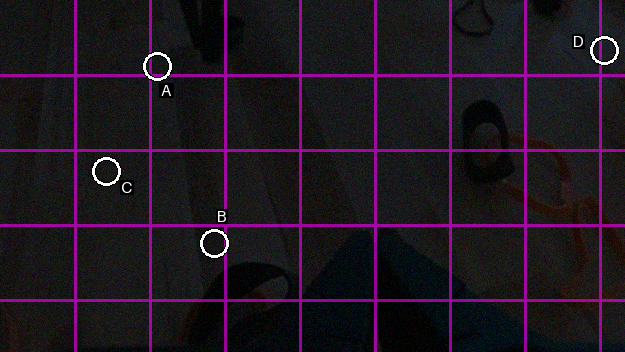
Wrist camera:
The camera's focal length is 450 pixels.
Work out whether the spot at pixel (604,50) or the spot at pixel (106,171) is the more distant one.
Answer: spot at pixel (604,50)
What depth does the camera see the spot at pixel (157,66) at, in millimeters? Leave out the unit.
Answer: 339
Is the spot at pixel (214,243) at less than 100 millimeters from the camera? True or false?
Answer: False.
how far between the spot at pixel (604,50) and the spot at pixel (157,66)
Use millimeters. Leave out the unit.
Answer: 346
